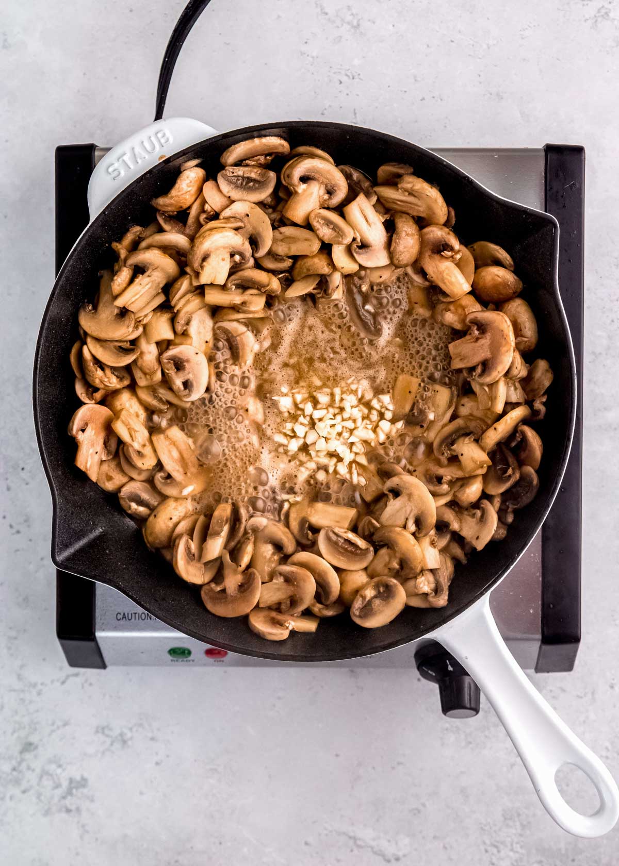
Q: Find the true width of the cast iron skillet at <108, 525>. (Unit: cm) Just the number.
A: 29.5
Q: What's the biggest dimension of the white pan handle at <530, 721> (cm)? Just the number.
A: 14.0
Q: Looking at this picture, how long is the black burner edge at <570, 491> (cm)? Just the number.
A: 30.4
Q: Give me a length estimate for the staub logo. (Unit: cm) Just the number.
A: 4.1
